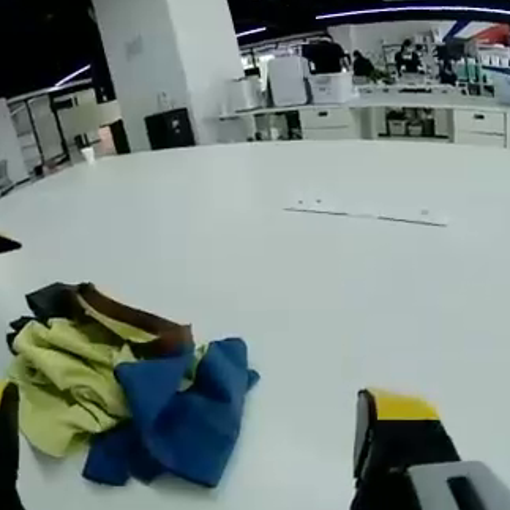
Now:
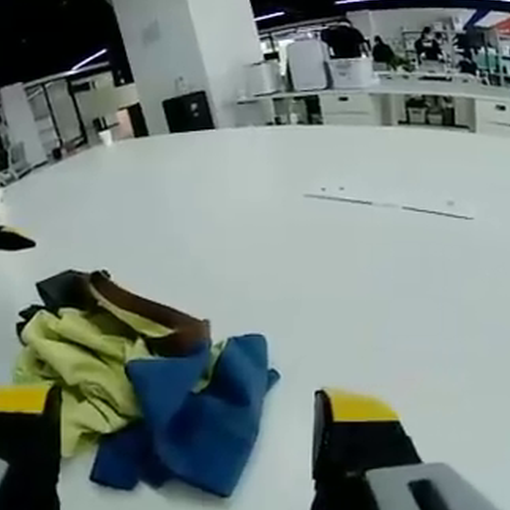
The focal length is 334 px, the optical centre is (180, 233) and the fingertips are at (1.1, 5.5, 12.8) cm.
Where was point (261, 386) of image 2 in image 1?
[241, 385]
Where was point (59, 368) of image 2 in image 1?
[50, 375]
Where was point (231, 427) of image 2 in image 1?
[214, 423]
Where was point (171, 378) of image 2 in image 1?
[156, 379]
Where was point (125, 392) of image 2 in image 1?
[114, 394]
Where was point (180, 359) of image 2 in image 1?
[164, 361]
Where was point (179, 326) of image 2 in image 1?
[162, 331]
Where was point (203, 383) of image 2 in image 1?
[187, 383]
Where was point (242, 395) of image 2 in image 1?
[223, 393]
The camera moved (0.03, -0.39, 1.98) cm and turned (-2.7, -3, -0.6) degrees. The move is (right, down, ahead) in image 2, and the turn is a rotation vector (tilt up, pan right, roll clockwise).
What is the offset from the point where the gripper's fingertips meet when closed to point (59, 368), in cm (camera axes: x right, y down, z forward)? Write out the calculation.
Same point in image 1: (50, 375)
Lens distortion: too large to triangulate
Depth by eye ≈ 27.1 cm
Right of the camera ≈ -11.1 cm
Down from the camera ≈ 12.3 cm
Offset = (right, down, depth) − fingertips = (-11.1, 12.3, 27.1) − (1.1, 5.5, 12.8) = (-12.2, 6.8, 14.3) cm
Would the fingertips close on that exact spot? no
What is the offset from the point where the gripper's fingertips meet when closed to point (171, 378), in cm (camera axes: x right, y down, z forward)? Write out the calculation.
Same point in image 1: (156, 379)
Lens distortion: noticeable, but triangulation still works here
Corrected for the turn = (156, 379) rotated by (2.7, 3, 0.6) degrees = (172, 360)
Disparity in y = 360 − 378 = -18 px
Pixels from centre = 360 − 233 = 127 px
Depth = (focal length × move down − pixels from centre × move ahead) ÷ disparity = (334 × (-0.39) − 127 × 1.98) ÷ (-18) = (-130.26 − 251.46) ÷ (-18) = -381.72 ÷ (-18) = 21.2 cm
Right of the camera ≈ -0.7 cm
Down from the camera ≈ 9.9 cm
Offset = (right, down, depth) − fingertips = (-0.7, 9.9, 21.2) − (1.1, 5.5, 12.8) = (-1.8, 4.4, 8.4) cm
Would the fingertips close on that exact spot? no
